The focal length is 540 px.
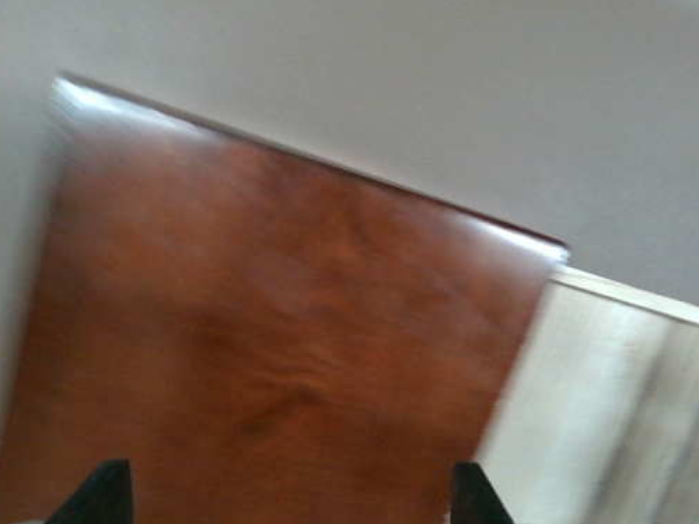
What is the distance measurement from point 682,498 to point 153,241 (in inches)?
22.34

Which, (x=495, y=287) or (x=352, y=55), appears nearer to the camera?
(x=495, y=287)

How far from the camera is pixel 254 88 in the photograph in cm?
46.4

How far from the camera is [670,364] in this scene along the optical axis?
0.522 meters

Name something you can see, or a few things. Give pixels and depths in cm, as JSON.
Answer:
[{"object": "drawer", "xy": [629, 405], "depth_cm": 52.6}]

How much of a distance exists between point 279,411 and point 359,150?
264 mm

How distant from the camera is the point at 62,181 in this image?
26.3cm

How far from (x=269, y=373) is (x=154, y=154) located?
0.124m

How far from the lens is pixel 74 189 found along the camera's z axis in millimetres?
264

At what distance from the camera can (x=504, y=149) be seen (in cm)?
48.3

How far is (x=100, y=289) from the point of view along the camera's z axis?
0.891 feet

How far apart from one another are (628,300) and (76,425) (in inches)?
18.44

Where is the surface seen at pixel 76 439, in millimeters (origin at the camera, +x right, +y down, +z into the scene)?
(-148, 96, 282)

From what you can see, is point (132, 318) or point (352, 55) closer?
point (132, 318)

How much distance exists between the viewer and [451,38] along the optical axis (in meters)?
0.467

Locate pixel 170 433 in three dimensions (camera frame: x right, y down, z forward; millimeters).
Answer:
(-96, 92, 283)

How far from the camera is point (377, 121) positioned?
0.473 m

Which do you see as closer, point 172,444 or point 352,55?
point 172,444
